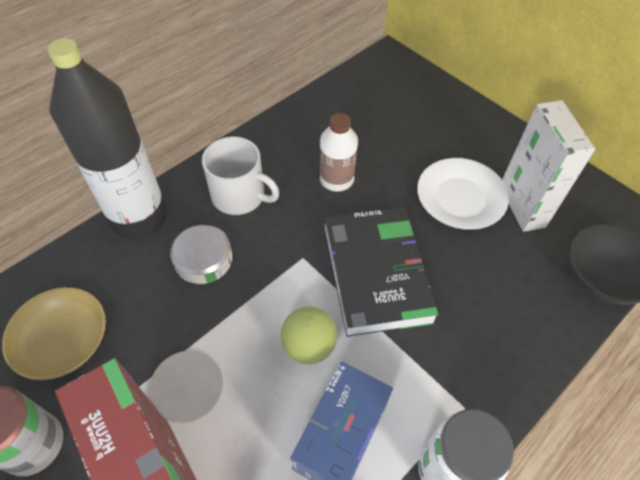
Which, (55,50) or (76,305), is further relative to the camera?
(76,305)

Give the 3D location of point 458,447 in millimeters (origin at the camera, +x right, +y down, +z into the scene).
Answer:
(138, 207, 540)

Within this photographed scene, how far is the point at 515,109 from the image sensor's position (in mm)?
976

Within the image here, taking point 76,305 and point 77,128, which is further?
point 76,305

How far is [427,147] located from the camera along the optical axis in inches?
36.91

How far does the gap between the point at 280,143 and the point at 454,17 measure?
1.252 feet

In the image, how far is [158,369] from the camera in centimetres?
70.9

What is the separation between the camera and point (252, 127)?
958 mm

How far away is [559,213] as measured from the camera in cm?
86.3

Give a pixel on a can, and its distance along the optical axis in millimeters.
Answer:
(201, 254), 771 millimeters

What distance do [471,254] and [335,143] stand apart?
0.264m

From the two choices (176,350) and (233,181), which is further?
(233,181)

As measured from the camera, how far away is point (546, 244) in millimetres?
830

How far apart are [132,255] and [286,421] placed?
0.340m

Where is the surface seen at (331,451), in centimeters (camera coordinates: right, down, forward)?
(1.3, 23.2, 59.4)

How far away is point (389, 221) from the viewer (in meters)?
0.815

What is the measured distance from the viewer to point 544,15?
2.725 feet

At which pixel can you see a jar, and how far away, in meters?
(468, 448), 0.539 meters

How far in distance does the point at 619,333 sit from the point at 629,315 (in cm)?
8.0
